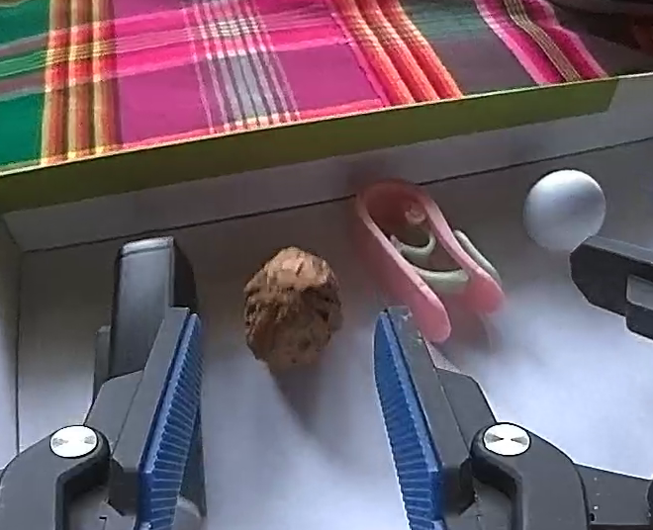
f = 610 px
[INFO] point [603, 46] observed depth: 25.4 centimetres
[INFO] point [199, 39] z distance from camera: 23.8 centimetres
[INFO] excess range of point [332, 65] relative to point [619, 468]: 8.5 centimetres
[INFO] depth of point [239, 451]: 14.7 centimetres
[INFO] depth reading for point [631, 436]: 15.2 centimetres
